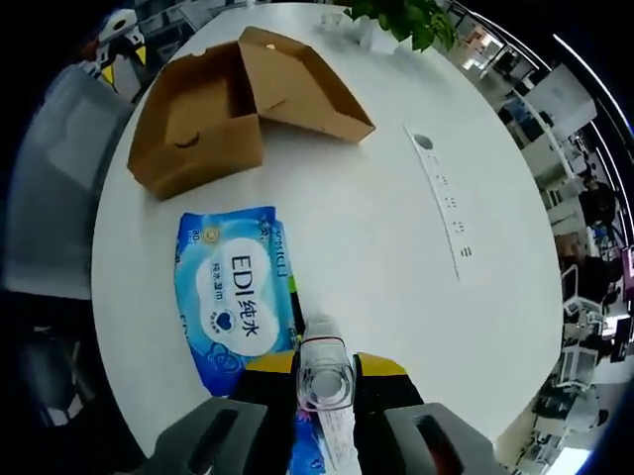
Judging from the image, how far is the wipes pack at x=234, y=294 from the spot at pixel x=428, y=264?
Approx. 239 mm

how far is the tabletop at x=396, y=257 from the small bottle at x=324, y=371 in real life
Approx. 199 mm

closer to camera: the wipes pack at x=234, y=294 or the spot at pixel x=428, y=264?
The wipes pack at x=234, y=294

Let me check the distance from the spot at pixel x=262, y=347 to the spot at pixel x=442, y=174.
Approx. 369 mm

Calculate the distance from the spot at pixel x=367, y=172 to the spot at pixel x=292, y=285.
Approx. 182 mm

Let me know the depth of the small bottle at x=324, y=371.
Approx. 83 mm

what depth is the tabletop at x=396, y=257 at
Approx. 253 mm

